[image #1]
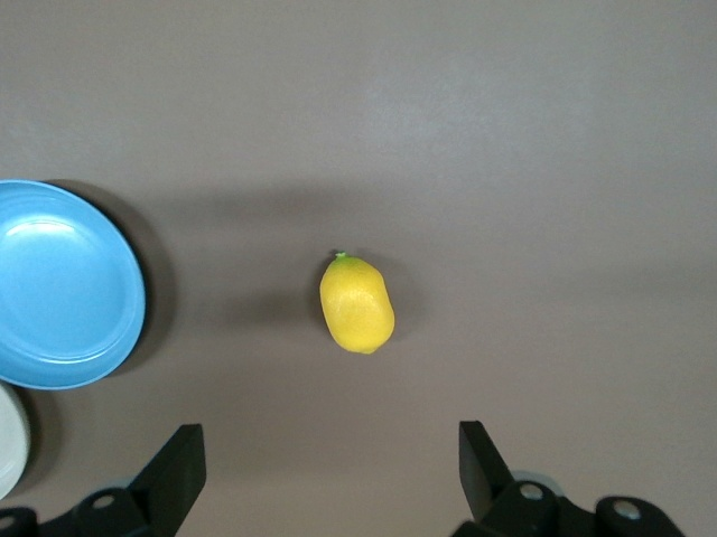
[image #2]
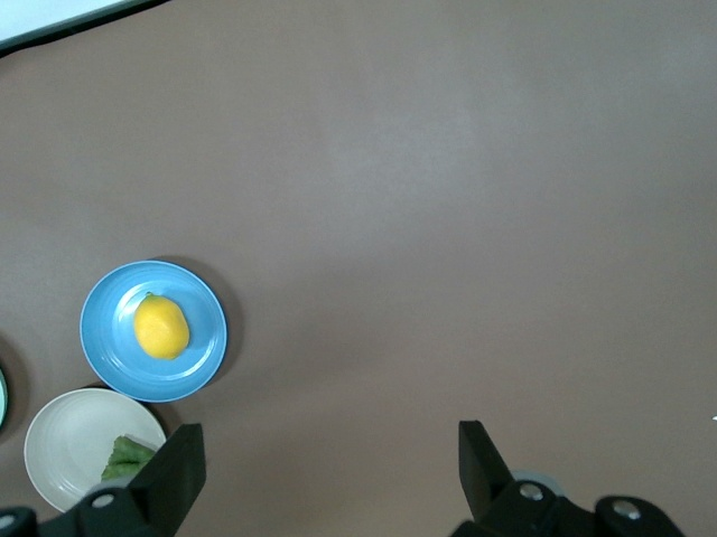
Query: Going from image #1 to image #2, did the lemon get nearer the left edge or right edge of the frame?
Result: Left edge.
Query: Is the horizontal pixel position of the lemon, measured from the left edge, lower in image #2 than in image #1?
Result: Yes.
